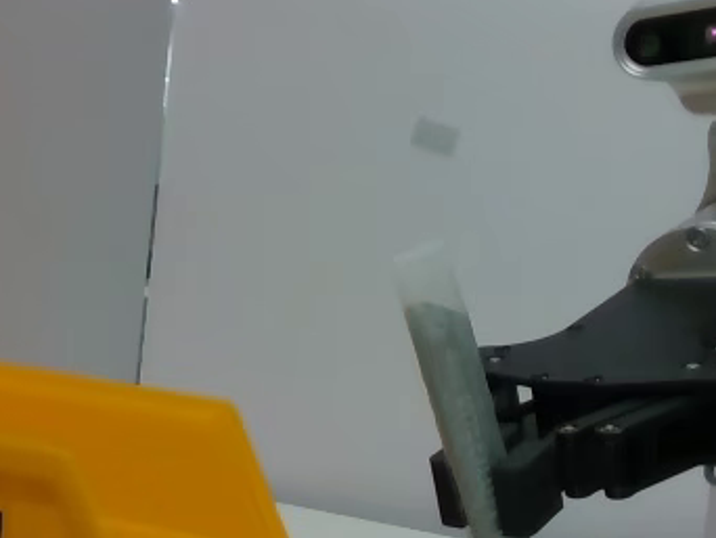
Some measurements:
A straight line from the surface at column 652, row 137 to the surface at column 101, row 11 would be 362 mm long.
Seen from the camera, the surface at column 285, row 419 lies at a depth of 901 mm.
The distance from the surface at column 40, row 398 to the surface at column 490, row 266 is 381 mm.
